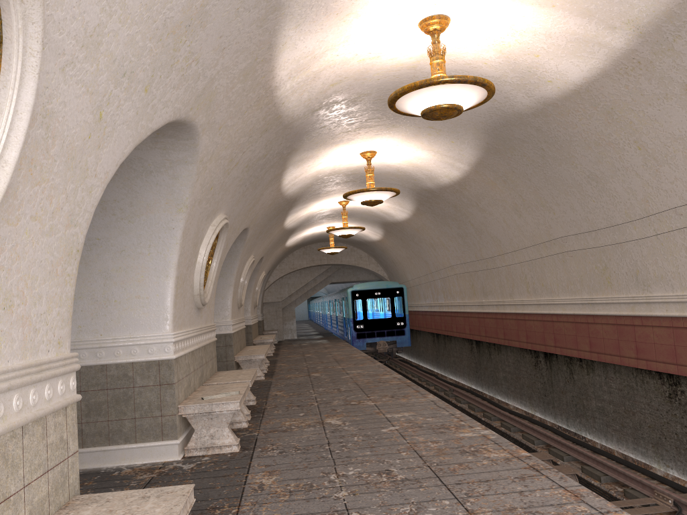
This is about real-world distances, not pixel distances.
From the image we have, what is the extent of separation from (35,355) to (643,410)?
24.7 ft

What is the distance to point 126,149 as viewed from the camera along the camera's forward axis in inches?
139

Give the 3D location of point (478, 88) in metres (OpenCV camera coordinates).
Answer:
(1.21, -1.52, 5.34)

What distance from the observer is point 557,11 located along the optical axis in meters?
5.32

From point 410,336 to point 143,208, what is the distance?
59.2 ft

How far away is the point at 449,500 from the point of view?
13.3 feet

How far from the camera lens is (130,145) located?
358cm

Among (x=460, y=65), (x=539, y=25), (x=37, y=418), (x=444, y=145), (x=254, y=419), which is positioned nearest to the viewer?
(x=37, y=418)

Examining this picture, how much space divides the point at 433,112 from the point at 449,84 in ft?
1.19

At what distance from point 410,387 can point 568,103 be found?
193 inches

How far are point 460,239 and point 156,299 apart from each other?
907 centimetres

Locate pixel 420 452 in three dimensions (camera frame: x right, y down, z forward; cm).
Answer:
(70, 177, 539)

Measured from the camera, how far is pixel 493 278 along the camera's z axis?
41.7 ft

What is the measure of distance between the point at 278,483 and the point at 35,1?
3881 mm

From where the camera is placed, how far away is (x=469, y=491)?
13.9ft

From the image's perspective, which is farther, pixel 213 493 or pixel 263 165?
pixel 263 165

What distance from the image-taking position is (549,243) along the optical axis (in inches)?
381

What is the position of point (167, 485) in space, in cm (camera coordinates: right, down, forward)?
(-146, 189, 493)

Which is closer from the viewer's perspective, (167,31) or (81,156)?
(81,156)

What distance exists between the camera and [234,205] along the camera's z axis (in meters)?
8.07

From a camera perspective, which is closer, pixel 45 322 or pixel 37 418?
pixel 37 418

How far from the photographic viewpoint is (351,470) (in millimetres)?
4968

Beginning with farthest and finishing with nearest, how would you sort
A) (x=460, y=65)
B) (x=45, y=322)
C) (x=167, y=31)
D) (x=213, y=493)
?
1. (x=460, y=65)
2. (x=213, y=493)
3. (x=167, y=31)
4. (x=45, y=322)
